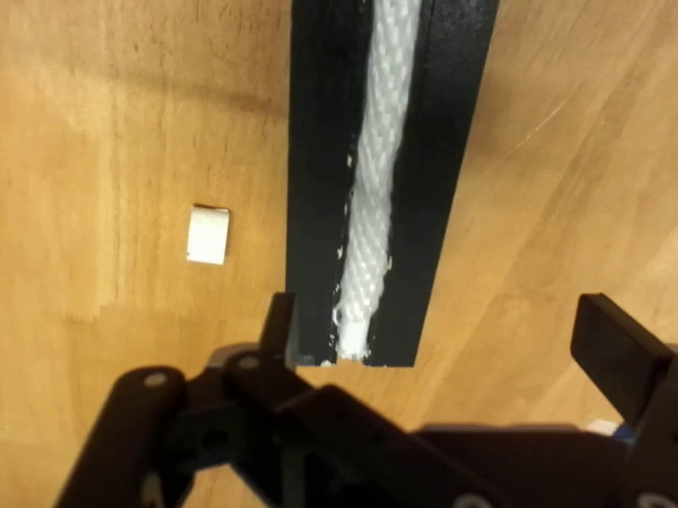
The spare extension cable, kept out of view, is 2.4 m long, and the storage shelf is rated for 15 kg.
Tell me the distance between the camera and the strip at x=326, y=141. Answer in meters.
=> I'd say 0.197m.
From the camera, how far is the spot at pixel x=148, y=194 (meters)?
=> It's 0.275m away.
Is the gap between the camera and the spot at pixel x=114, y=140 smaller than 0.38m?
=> yes
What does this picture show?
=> A black gripper is open above a wooden surface, where a white braided rope lies along a black strip and a small white rectangular piece sits to the left.
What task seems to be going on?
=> Possibly handling a rope on a black strip
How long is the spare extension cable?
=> The spare extension cable is 2.4 m long.
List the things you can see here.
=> White braided rope, black strip, small white piece, wooden surface, black gripper
